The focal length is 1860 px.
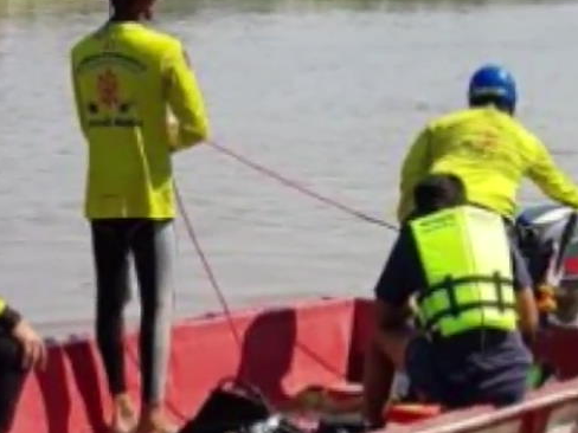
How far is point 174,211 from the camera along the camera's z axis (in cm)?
706

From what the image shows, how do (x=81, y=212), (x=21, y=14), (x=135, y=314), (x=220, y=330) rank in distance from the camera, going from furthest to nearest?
1. (x=21, y=14)
2. (x=81, y=212)
3. (x=135, y=314)
4. (x=220, y=330)

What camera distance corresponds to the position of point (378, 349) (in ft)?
23.3

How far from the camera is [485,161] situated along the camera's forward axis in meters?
7.98

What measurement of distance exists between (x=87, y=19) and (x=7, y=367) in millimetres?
44998

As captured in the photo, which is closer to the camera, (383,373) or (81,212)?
(383,373)

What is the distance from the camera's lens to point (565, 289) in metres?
8.86

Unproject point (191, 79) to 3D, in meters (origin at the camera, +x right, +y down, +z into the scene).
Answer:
(-0.36, -0.50, 6.88)

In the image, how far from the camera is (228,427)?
20.7 ft

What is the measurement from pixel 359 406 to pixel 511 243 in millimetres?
1659

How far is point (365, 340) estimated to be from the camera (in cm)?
895

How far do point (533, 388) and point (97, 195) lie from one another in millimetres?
1985

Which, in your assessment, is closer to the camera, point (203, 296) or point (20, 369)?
point (20, 369)

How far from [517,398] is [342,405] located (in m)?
1.64

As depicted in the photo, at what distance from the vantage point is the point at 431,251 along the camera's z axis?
21.9 ft

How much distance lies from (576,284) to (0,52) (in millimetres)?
27536

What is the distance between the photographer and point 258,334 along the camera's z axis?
840 cm

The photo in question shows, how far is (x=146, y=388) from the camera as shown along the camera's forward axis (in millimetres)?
7091

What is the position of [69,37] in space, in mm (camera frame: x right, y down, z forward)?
(-4863, -3969, 41228)

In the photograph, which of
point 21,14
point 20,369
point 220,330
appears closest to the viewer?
point 20,369

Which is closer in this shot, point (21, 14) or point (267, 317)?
point (267, 317)

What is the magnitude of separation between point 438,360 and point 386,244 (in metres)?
6.70

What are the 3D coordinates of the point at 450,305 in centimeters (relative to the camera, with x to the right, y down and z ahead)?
(58, 32, 667)
